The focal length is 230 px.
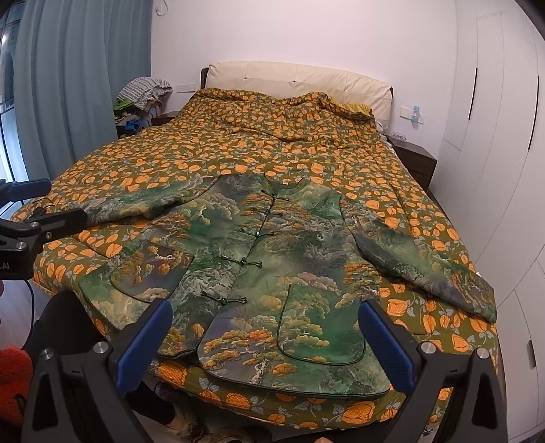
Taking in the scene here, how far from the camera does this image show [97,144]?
153.1 cm

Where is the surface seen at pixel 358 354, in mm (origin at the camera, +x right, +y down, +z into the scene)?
(132, 200, 280)

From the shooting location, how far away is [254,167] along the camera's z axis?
0.869 metres

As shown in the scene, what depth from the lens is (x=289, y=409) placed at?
0.244 metres

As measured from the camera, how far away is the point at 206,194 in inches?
24.77

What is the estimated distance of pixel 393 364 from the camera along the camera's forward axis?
69 mm

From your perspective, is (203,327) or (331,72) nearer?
(203,327)

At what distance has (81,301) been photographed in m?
0.320

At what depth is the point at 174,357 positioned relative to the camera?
25.3 centimetres

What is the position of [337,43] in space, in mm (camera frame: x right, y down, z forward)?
(593, -1587, 1484)

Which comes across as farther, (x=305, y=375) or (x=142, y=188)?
(x=142, y=188)

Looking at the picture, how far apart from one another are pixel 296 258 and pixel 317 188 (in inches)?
12.43

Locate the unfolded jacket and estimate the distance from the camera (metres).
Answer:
[268,257], 0.450 metres

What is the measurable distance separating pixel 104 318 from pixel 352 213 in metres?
0.624

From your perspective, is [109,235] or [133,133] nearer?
[109,235]

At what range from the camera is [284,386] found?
0.232 metres

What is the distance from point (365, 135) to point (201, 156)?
1196mm

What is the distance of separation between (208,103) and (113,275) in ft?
5.895
